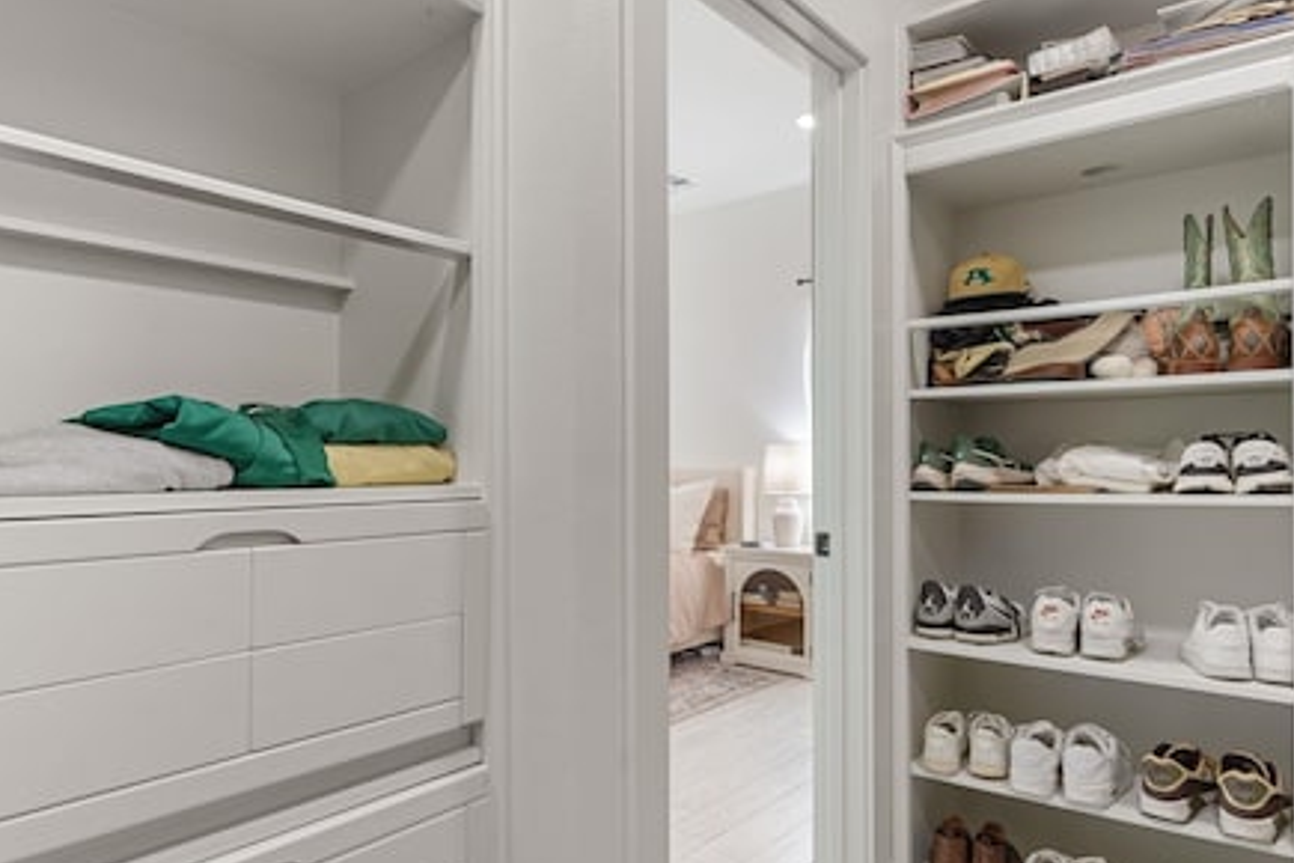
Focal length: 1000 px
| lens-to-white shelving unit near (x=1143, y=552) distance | 6.7 feet |
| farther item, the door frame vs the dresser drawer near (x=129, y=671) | the door frame |
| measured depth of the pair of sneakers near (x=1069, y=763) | 6.1 feet |
